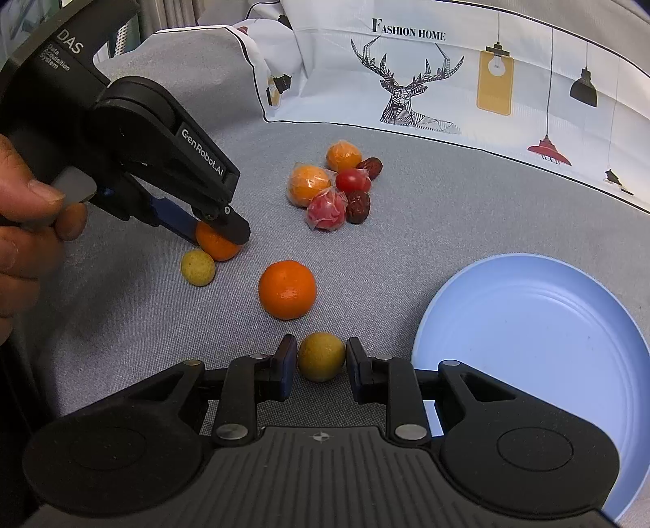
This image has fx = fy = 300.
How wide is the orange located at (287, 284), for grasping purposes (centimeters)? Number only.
3.7
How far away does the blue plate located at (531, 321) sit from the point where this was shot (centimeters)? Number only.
17.4
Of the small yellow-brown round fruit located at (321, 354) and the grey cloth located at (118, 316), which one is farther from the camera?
grey cloth
